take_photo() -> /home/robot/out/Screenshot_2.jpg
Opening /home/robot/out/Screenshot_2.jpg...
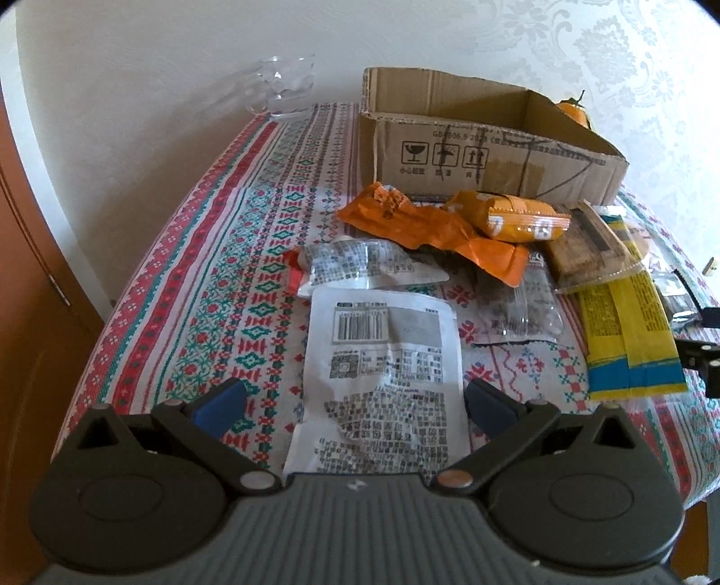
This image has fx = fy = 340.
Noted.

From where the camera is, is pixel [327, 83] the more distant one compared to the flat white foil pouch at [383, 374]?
yes
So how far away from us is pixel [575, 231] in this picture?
Approximately 7.8 in.
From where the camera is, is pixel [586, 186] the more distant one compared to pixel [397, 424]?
yes
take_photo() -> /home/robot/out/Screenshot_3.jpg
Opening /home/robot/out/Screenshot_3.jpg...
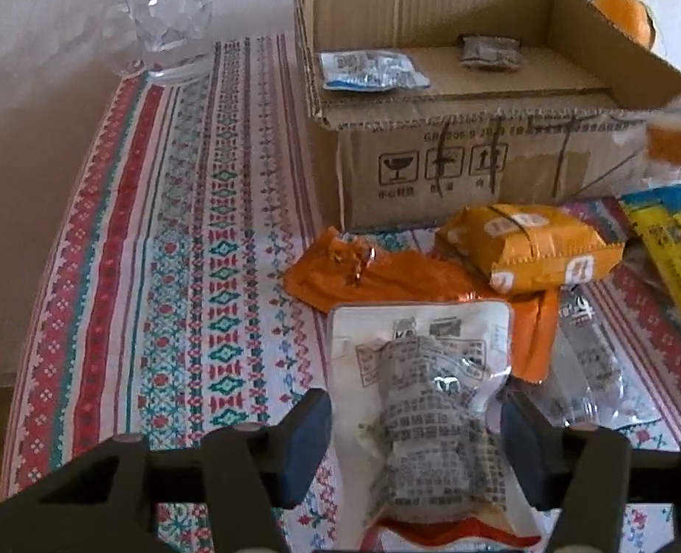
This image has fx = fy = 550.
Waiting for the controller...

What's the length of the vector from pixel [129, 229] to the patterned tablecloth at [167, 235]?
1.2 in
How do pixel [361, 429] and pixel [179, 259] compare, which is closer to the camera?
Pixel [361, 429].
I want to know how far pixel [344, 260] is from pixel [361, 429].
My estimate is 5.2 in.
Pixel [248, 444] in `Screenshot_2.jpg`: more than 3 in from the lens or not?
yes
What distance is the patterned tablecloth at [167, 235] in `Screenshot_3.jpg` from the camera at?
About 12.0 in from the camera.
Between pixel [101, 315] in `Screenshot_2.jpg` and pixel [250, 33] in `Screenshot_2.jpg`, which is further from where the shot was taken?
I'd go with pixel [101, 315] in `Screenshot_2.jpg`.
